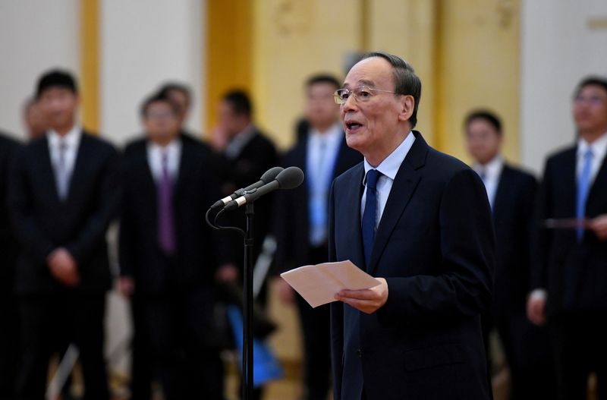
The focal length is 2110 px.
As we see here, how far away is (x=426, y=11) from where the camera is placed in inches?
622

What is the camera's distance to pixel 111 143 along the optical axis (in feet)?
42.2

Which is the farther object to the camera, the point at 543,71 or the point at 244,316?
the point at 543,71

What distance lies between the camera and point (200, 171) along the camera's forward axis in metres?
12.9

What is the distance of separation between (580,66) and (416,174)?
7.08 metres

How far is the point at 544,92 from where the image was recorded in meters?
13.3

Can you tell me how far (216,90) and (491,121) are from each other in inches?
192

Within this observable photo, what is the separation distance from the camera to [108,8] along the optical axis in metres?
16.7

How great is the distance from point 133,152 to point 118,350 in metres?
3.39

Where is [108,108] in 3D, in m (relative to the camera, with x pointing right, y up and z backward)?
(-1.55, 0.72, -16.73)

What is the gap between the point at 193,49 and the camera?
16547mm

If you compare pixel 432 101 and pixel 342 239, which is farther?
pixel 432 101

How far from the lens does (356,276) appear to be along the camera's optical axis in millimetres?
5719

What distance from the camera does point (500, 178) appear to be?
1229 cm

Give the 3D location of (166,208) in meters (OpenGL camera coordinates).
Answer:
(-0.83, -0.05, -12.78)

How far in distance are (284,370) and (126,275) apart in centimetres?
340

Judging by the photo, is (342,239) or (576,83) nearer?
(342,239)

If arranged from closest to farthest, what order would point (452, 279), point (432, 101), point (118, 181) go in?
1. point (452, 279)
2. point (118, 181)
3. point (432, 101)

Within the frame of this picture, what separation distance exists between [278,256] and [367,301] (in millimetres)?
6836

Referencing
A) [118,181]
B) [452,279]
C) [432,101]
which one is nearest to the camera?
[452,279]

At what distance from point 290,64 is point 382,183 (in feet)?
34.5

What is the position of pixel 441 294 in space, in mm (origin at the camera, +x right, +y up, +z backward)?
(394, -268, -6000)

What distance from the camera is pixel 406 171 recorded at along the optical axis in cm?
631
